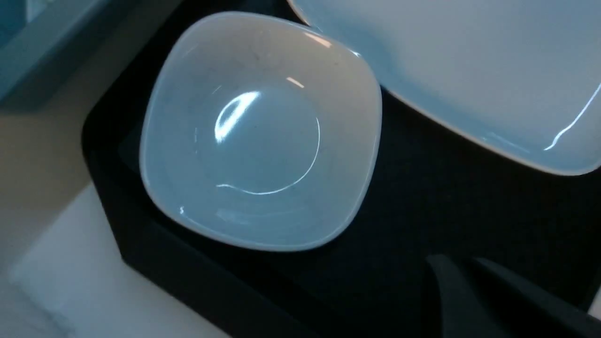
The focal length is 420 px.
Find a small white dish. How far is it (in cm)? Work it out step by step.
Pixel: (259, 144)
Endpoints: (149, 104), (374, 162)
Apparent size = √((374 - 149)² + (162 - 104)²) = 232 px
Actual size ≈ 12.7 cm
Distance = focal length × actual size / apparent size = 420 × 12.7 / 232 = 23.0 cm
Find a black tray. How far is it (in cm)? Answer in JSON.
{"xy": [460, 203], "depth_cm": 26.4}
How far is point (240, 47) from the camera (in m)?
0.247
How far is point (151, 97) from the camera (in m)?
0.228
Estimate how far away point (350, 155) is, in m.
0.246
